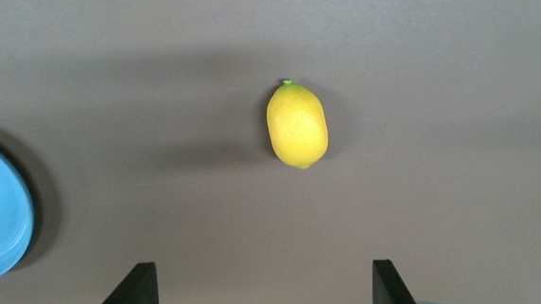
How far in the gripper's pointing direction does the blue plate @ (8,205) lie beyond the fingertips in m?
Answer: 0.256 m
how much left or right till im lined up with the lemon @ (294,111)
Answer in m.
Answer: 0.017 m to the right
How far must the end effector move forward until its tips are level with the lemon @ (294,111) in m?
Answer: 0.198 m
How far does the blue plate @ (8,205) sit to either side of the jaws in m?
Answer: 0.314 m to the left
